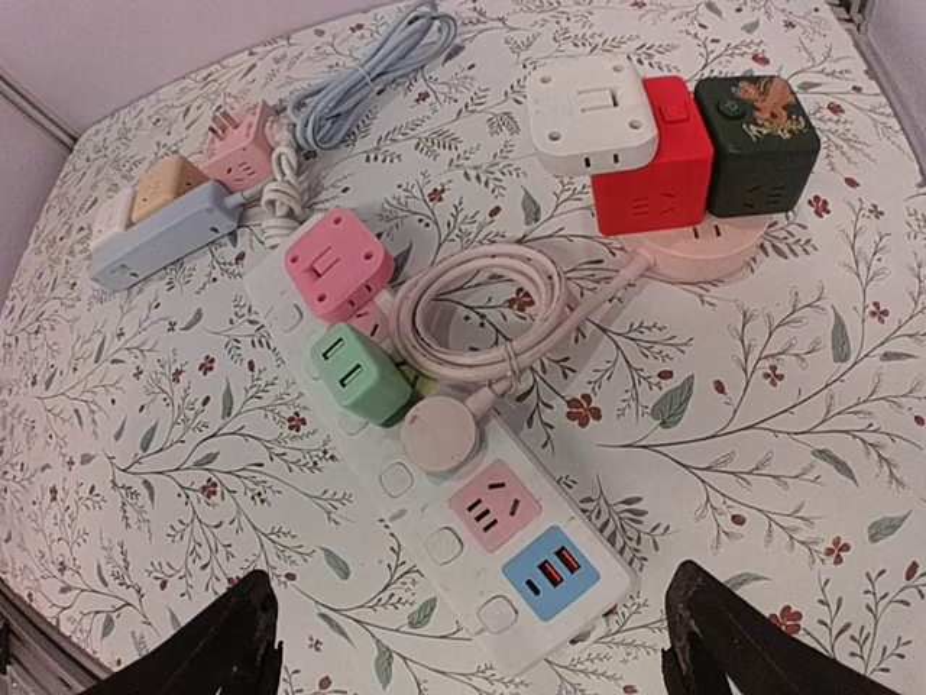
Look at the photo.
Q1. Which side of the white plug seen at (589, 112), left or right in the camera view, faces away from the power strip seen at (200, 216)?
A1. Right.

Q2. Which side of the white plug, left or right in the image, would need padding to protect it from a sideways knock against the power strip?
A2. Left.

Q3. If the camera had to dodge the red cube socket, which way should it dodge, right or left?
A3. Left.

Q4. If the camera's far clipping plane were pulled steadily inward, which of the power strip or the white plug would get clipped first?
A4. The power strip.

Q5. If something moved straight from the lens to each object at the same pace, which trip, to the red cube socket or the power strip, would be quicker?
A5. The red cube socket.

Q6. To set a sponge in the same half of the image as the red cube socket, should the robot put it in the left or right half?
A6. Right.

